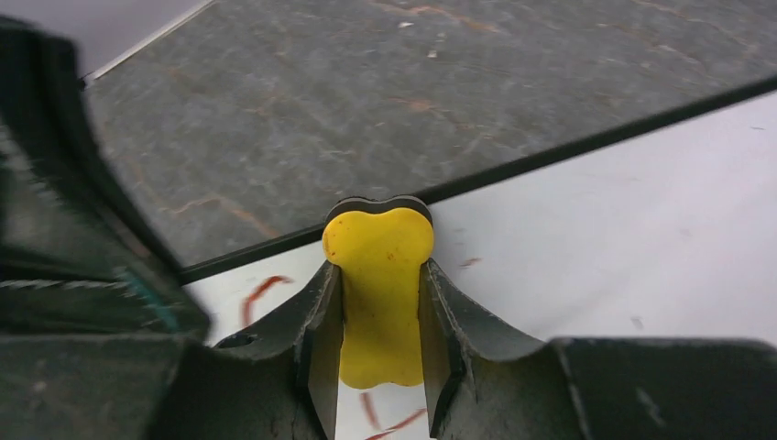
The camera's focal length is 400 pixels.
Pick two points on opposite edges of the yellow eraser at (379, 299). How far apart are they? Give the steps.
Real size ≈ 6.7 cm
Edge pixels: (376, 202), (383, 383)
Size in the image = sqrt((383 - 376)^2 + (383 - 202)^2) = 181 px
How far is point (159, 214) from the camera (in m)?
0.353
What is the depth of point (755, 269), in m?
0.168
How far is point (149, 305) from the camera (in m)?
0.148
